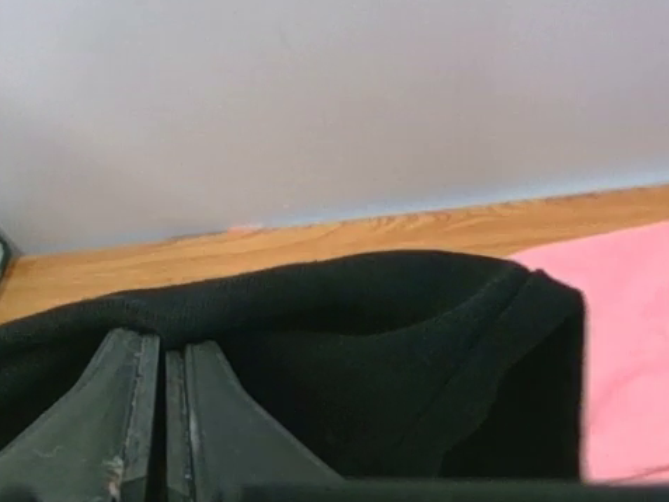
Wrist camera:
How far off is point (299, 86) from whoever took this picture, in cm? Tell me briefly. Around 79.9 cm.
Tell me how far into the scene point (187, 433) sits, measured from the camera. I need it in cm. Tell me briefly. I'd estimate 8.9 cm.
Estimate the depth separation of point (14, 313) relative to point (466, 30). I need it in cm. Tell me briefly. by 18.7 cm
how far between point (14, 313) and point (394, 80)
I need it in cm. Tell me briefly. Around 47.1 cm, point to point.
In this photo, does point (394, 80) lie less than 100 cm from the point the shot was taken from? yep
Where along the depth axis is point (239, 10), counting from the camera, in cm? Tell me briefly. Close to 74.3 cm.
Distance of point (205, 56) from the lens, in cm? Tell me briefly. Depth: 77.9 cm.
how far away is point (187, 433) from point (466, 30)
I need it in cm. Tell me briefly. About 69.8 cm.
